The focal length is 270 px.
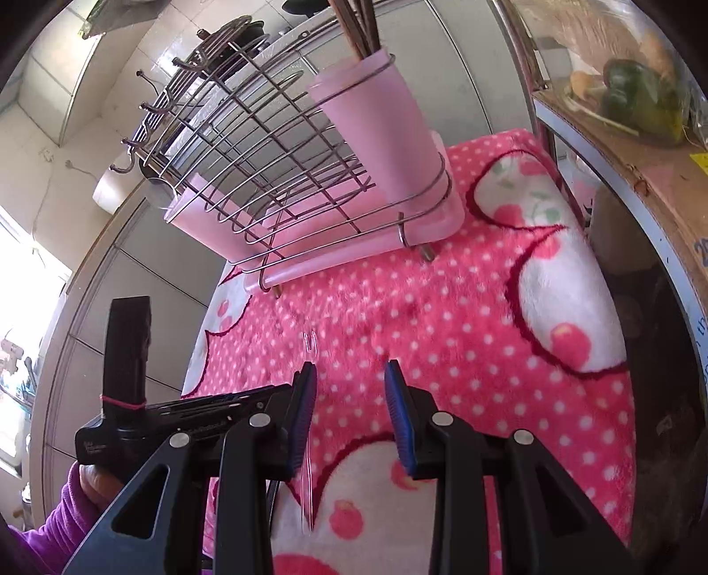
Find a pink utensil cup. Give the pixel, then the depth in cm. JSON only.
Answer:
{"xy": [380, 132], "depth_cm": 14.7}

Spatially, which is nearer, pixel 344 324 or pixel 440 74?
pixel 344 324

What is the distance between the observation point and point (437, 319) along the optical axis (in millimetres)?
199

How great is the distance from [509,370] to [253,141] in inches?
37.43

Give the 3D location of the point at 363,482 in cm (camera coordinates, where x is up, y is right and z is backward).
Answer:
(-12.9, 0.7, -16.2)

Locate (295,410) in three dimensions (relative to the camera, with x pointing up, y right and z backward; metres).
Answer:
(-0.038, -0.020, -0.087)

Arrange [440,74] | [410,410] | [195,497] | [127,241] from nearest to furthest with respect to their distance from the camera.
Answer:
[195,497] → [410,410] → [440,74] → [127,241]

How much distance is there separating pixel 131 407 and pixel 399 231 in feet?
0.756

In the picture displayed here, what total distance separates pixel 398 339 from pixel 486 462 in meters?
0.147

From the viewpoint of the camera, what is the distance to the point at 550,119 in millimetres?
215

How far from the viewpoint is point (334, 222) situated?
263mm

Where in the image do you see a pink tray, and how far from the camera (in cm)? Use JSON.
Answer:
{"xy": [329, 255], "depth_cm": 25.2}

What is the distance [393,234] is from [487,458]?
0.185m

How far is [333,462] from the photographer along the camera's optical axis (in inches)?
7.18

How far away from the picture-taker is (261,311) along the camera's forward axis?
0.327m

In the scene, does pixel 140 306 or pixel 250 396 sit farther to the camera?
pixel 250 396

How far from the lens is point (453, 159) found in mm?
270

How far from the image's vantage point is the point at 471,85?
21.85 inches

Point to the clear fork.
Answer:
(309,349)

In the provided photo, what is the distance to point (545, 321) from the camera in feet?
0.479
